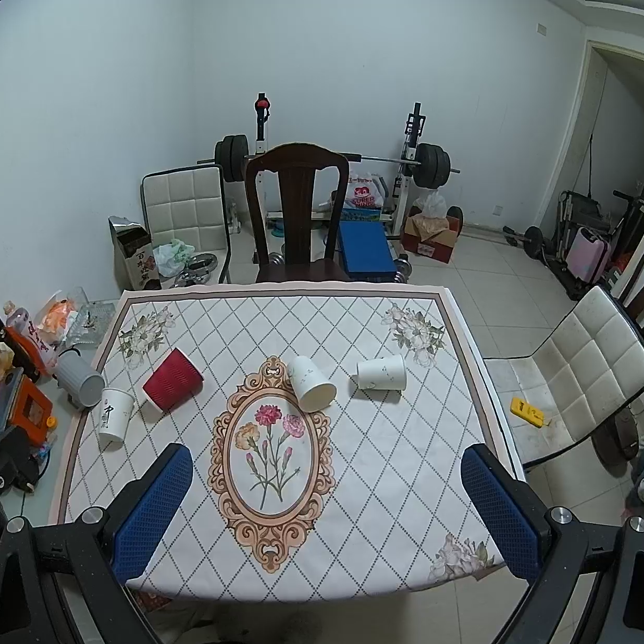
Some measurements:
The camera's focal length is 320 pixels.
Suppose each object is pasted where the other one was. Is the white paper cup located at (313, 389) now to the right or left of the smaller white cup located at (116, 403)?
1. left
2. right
1

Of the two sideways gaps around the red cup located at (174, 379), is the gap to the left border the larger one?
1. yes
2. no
2

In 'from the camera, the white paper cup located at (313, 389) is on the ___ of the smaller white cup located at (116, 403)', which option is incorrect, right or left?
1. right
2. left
2

